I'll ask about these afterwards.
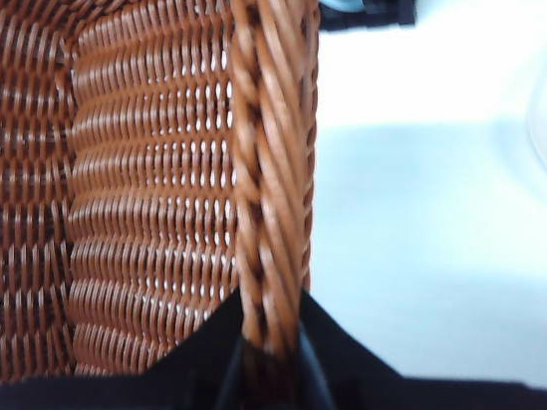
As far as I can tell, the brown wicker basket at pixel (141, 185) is twenty-two centimetres from the camera.
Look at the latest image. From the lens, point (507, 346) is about thirty centimetres away.
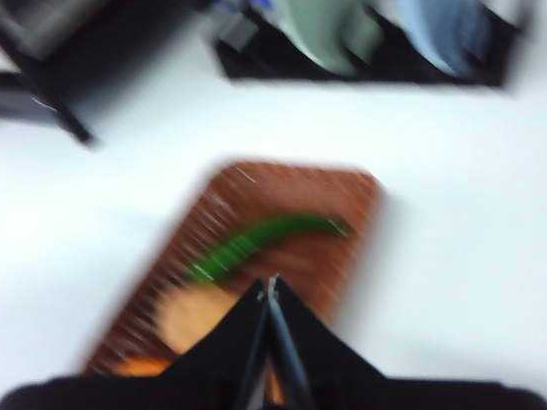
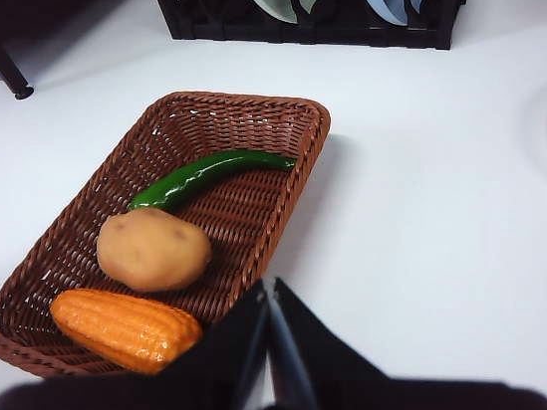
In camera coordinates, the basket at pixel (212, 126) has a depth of forty-six centimetres.
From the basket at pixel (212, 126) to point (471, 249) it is twenty-seven centimetres.
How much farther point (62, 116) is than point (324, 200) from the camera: nineteen centimetres.
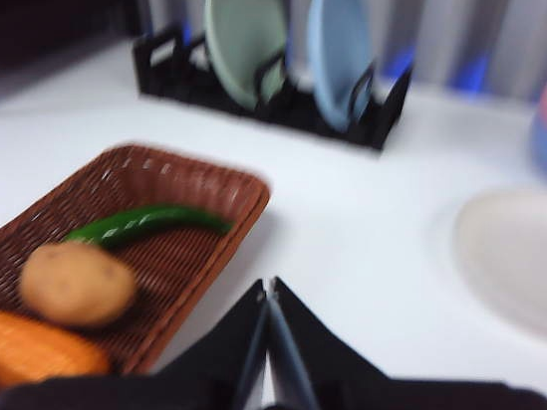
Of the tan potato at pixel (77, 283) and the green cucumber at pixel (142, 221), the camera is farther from the green cucumber.
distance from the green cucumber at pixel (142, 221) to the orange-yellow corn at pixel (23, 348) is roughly sixteen centimetres
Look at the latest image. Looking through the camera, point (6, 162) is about fifty-seven centimetres away.
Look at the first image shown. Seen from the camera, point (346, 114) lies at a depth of forty-six centimetres.
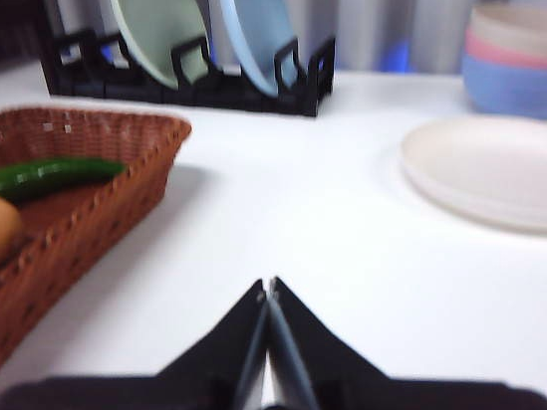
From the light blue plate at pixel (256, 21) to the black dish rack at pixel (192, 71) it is twelve centimetres.
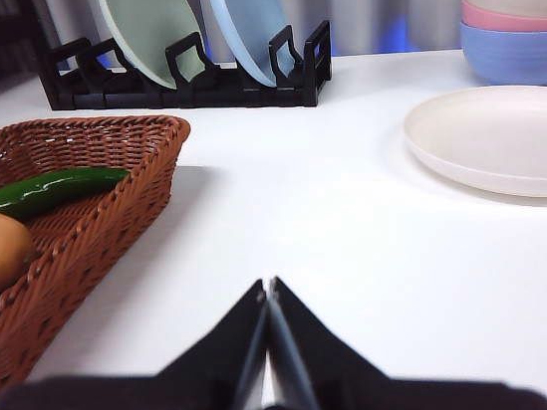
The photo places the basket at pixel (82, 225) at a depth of twenty-six centimetres.
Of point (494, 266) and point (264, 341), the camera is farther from point (494, 266).
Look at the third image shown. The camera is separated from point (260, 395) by eleven centimetres.
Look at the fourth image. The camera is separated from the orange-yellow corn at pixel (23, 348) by thirty centimetres.
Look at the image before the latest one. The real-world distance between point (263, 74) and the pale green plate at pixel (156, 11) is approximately nineteen centimetres.
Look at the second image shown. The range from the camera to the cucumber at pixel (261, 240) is forty-three centimetres.
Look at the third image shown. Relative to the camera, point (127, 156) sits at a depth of forty-two centimetres.
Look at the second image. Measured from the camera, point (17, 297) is fifty-five centimetres away.
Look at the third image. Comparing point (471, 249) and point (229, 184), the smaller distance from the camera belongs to point (471, 249).
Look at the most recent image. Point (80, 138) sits forty-two centimetres from the camera.
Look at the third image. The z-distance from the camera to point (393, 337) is thirty-two centimetres.
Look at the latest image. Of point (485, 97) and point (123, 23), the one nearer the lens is point (485, 97).
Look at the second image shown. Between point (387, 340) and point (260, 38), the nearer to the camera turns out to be point (387, 340).
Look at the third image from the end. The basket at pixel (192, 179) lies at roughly forty-seven centimetres from the camera.
